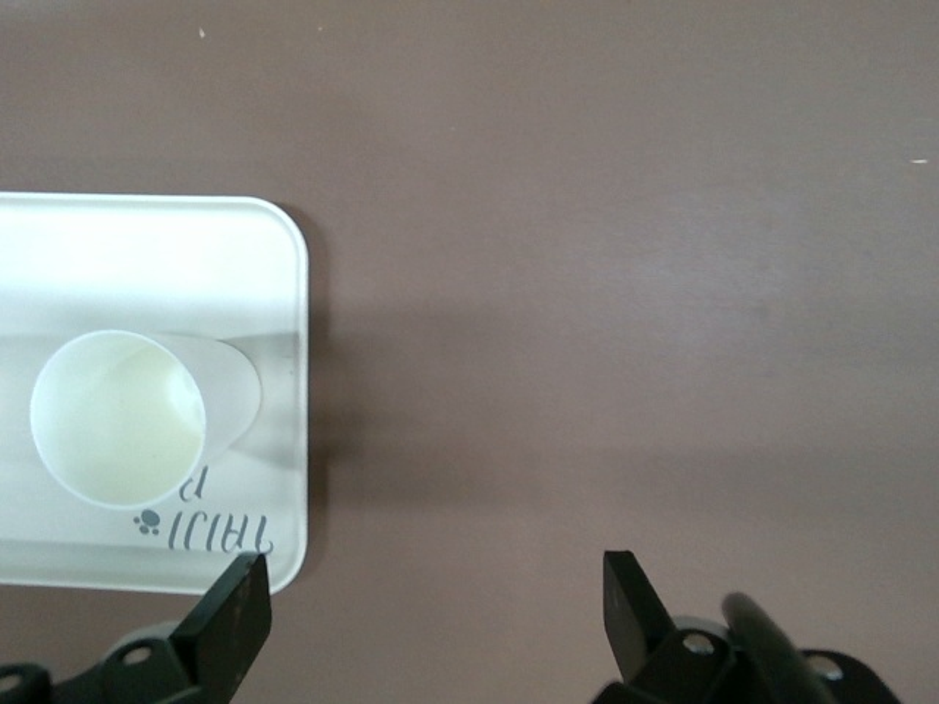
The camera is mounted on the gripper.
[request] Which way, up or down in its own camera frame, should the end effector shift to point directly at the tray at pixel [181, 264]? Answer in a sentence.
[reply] The answer is up.
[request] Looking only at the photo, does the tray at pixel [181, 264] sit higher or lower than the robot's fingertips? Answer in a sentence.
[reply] The tray at pixel [181, 264] is higher in the photo.
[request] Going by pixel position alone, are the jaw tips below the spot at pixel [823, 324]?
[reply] Yes.
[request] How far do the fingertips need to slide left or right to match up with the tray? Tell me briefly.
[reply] Close to 0.149 metres to the left.
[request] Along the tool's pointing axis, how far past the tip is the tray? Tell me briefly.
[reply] Approx. 0.162 metres.
